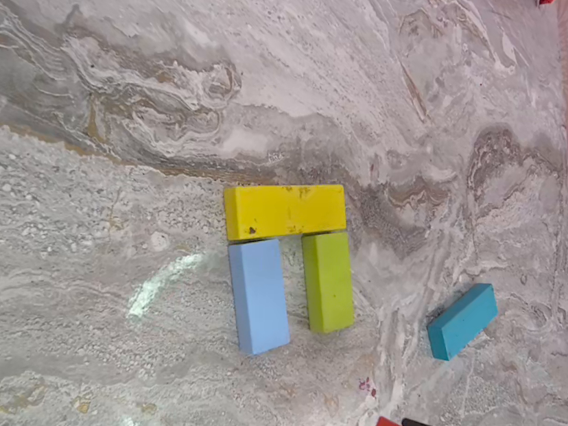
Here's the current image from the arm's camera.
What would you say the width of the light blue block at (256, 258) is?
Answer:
3.1 centimeters.
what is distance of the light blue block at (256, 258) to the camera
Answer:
27.0 centimeters.
